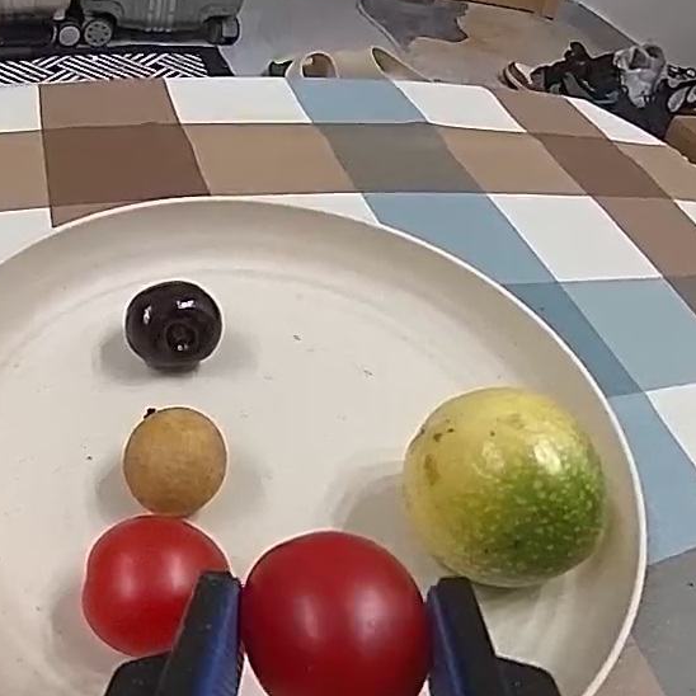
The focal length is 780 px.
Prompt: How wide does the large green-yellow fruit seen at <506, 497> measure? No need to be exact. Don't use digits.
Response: two inches

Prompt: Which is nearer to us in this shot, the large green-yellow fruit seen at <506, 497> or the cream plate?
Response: the large green-yellow fruit

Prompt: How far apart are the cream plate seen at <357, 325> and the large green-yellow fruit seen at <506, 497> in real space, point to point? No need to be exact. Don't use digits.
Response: five inches

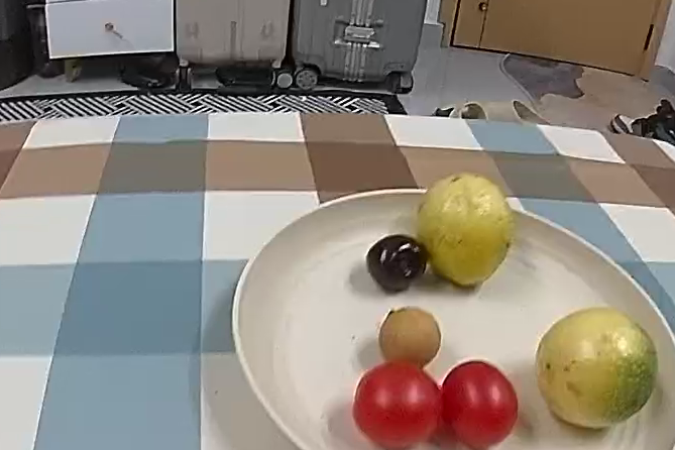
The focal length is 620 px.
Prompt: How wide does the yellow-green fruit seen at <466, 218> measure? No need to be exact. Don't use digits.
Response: two inches

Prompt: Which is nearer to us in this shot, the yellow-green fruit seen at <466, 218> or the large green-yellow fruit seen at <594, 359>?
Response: the large green-yellow fruit

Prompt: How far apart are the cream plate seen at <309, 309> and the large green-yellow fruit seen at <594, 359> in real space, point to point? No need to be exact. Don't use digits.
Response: six inches

